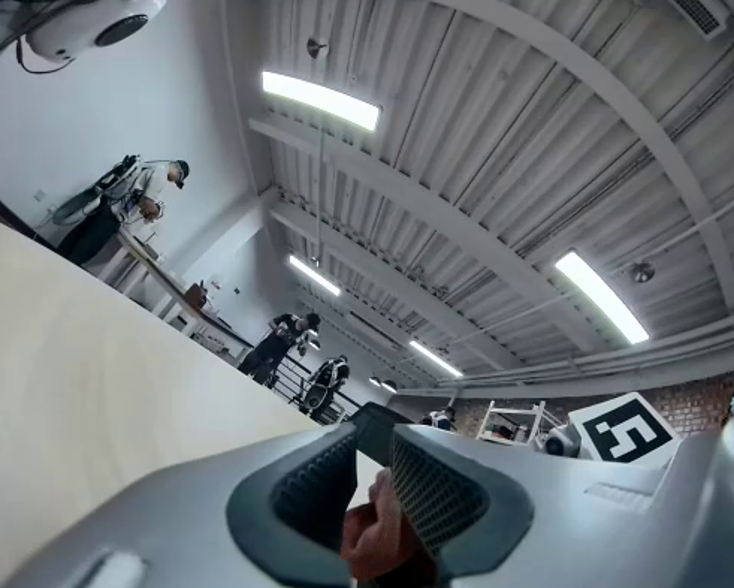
Roughly how much farther back than the surface at x=561, y=302 is the surface at x=230, y=142?
=> ~0.44 meters
Quick one: how much further out is the surface at x=353, y=253 than the surface at x=494, y=166?
=> ~2.02 meters
How long would a straight line from the surface at x=500, y=430 to the surface at x=353, y=253 be?
=> ~3.54 meters
Can you tell if the surface at x=199, y=296 is closer to the camera than the surface at x=559, y=379?
=> yes
How far apart, point to point, are the surface at x=559, y=379 and the surface at x=494, y=166?
=> ~3.18 meters
Estimate how far the surface at x=230, y=142 lies from the surface at x=199, y=296 in the physical scene.
=> ~2.41 meters
